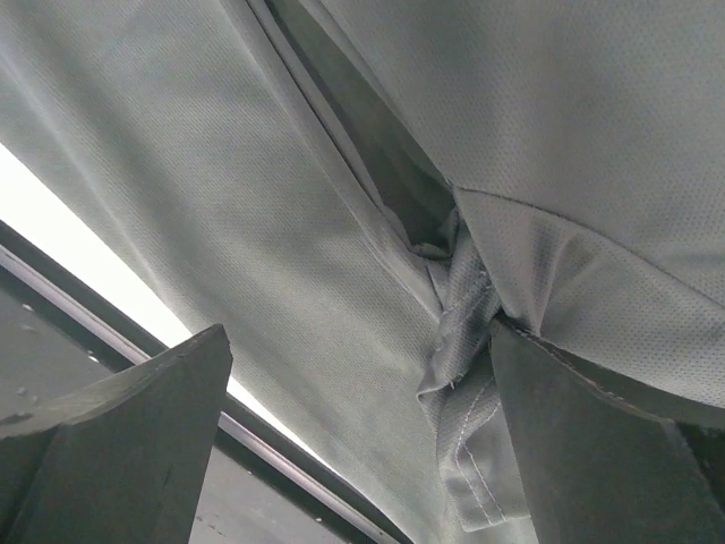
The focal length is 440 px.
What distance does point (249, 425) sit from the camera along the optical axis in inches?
8.87

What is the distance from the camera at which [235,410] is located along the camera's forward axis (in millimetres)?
223

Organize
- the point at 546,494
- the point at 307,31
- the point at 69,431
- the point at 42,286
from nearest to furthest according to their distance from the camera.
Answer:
the point at 69,431 → the point at 546,494 → the point at 307,31 → the point at 42,286

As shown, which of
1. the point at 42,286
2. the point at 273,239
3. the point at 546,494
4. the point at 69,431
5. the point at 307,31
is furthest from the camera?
the point at 42,286

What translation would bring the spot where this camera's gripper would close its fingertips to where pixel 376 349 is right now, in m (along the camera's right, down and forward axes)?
(0.007, 0.011, 0.030)

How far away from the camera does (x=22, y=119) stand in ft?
0.544

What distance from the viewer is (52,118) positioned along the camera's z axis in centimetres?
16.2

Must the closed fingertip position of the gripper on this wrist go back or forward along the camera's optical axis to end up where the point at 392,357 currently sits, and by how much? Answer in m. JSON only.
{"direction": "forward", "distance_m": 0.030}

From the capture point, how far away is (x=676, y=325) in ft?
0.458

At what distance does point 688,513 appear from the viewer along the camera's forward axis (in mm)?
63

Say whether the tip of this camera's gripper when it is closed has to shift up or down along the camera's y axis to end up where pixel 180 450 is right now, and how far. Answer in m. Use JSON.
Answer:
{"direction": "down", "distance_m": 0.025}

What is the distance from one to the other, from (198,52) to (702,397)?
7.92 inches

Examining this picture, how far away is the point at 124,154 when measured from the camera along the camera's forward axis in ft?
0.533

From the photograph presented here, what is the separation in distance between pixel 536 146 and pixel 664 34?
0.129 ft

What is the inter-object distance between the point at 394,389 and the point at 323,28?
0.136 meters

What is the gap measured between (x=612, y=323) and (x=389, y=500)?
5.59 inches

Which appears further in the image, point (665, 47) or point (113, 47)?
point (113, 47)

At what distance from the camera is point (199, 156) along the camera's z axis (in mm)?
157

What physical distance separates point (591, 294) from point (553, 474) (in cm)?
6.8

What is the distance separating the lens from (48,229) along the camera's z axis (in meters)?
0.190

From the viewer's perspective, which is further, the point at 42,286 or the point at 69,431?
the point at 42,286

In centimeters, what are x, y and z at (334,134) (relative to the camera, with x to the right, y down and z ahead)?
(-0.9, -4.5, 13.9)

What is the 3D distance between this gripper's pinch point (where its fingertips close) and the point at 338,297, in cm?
2.6

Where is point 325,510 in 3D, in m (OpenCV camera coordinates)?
(-0.021, 0.129, 0.245)

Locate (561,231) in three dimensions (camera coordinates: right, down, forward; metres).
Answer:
(0.060, -0.014, 0.134)

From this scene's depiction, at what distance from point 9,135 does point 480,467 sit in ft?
0.736

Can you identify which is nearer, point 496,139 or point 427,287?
point 496,139
